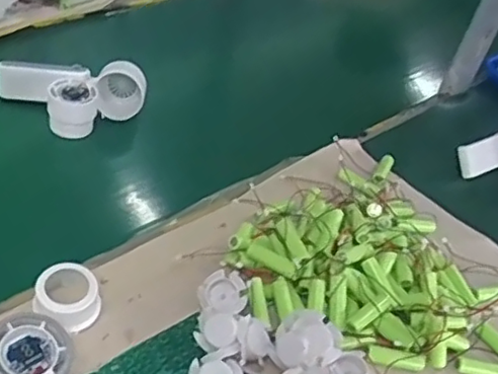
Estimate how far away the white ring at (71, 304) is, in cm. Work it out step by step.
Edges: (69, 262), (69, 333)
Real span ≈ 5.7 cm
Span in pixels = 333 - 262 = 71 px
Focal length ≈ 660 px
Depth = focal length × real span / span in pixels = 660 × 5.7 / 71 = 53.0 cm
